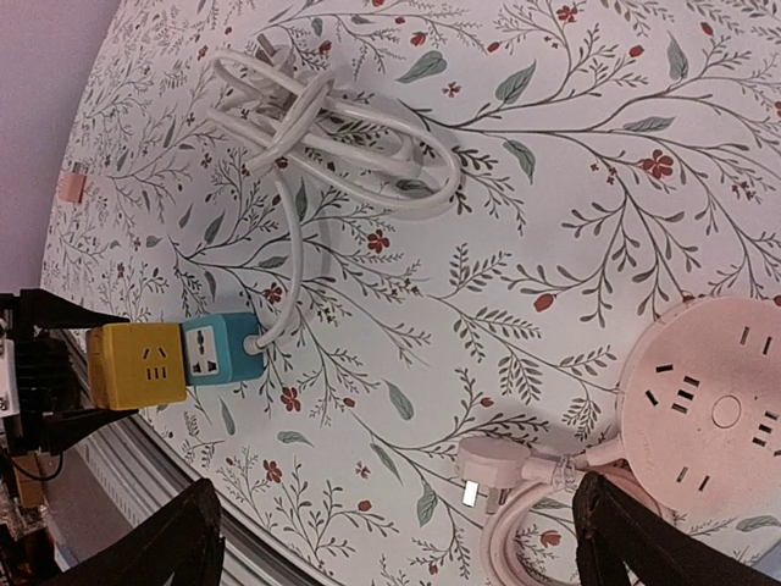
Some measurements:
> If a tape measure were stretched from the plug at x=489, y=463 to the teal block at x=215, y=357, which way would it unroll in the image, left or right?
left
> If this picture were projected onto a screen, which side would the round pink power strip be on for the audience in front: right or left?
right
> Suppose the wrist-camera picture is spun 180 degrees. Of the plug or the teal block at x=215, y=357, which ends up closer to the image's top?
the plug
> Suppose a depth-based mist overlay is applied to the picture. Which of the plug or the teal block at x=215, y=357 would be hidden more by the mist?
the teal block
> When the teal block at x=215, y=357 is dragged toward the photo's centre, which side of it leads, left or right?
right
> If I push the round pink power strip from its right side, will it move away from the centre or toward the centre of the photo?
toward the centre
